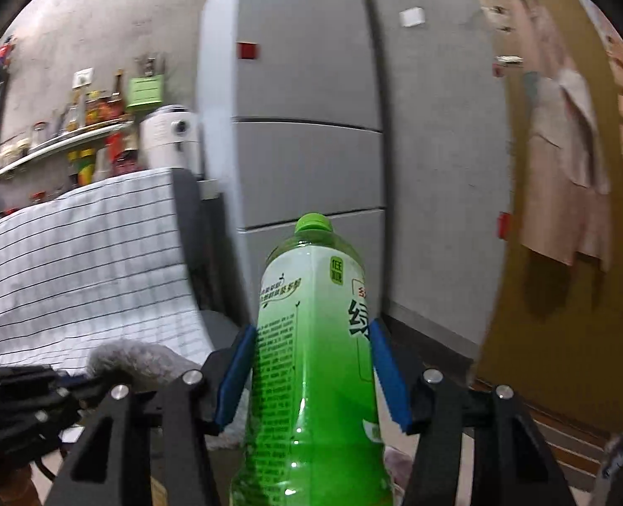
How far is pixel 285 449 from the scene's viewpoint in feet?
0.21

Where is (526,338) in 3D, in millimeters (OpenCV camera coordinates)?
(629, 238, 519)

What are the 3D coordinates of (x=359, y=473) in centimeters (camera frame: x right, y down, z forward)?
(1.6, 7.2, 6.0)

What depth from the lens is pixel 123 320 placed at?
0.47 meters

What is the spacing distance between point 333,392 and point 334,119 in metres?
0.72

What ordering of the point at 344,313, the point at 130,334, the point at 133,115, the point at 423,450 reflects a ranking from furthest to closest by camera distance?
the point at 133,115 > the point at 130,334 > the point at 344,313 > the point at 423,450

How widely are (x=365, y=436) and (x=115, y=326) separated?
2.021 ft

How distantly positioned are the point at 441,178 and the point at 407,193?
149 millimetres

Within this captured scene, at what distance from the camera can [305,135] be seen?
624 mm

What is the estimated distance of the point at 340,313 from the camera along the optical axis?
0.11 meters

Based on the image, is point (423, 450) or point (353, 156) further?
point (353, 156)

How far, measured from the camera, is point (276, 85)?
0.54 m

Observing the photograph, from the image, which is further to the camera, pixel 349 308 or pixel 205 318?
pixel 205 318

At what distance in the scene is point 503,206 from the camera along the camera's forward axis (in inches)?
22.84

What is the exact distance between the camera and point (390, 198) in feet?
2.99

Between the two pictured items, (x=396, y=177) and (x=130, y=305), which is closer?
(x=130, y=305)

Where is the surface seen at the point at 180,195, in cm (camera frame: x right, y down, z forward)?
(-31.1, -14.1, 54.7)

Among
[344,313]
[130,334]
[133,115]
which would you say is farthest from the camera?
[133,115]

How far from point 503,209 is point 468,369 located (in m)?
0.57

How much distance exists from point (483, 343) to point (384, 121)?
847mm

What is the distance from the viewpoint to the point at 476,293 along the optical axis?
69.9 centimetres

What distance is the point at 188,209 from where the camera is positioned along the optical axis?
553 mm

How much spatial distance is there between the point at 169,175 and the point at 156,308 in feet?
1.05
